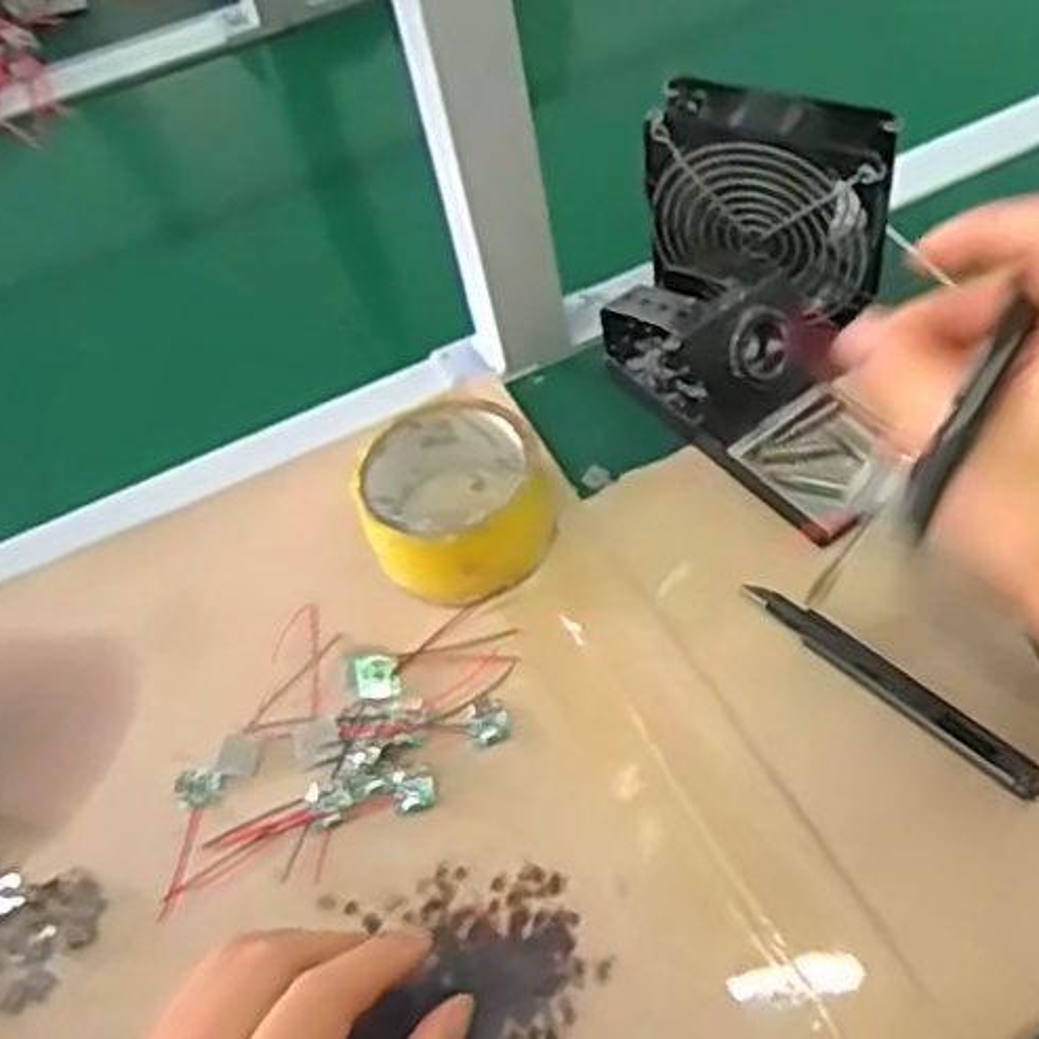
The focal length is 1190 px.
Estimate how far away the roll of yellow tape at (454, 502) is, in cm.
56.3
